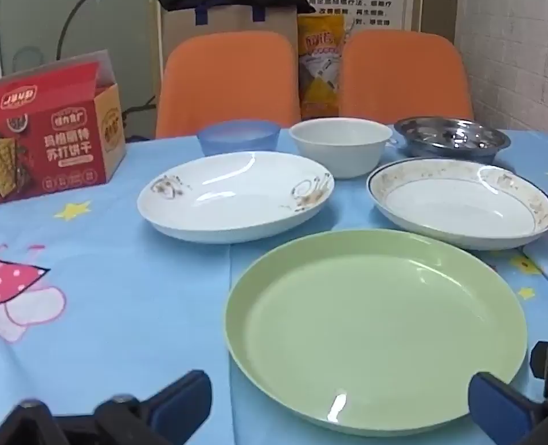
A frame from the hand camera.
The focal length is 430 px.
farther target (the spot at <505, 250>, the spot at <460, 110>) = spot at <460, 110>
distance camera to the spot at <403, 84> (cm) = 103.0
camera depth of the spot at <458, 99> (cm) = 103.2
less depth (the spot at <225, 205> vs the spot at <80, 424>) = spot at <80, 424>
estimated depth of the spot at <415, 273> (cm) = 28.9
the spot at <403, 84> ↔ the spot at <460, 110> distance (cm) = 16.8
